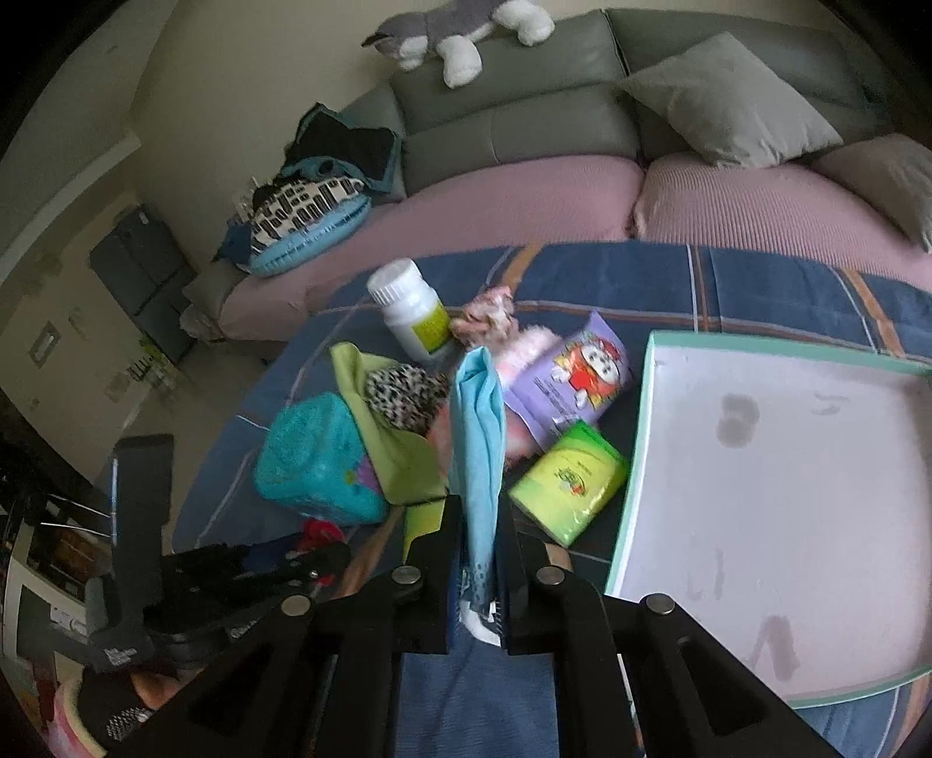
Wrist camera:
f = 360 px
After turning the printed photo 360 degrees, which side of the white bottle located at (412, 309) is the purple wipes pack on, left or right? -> right
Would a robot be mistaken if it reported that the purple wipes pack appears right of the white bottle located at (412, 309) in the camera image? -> no
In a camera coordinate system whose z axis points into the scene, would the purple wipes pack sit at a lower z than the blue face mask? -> no
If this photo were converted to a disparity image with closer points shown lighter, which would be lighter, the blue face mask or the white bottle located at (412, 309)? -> the blue face mask
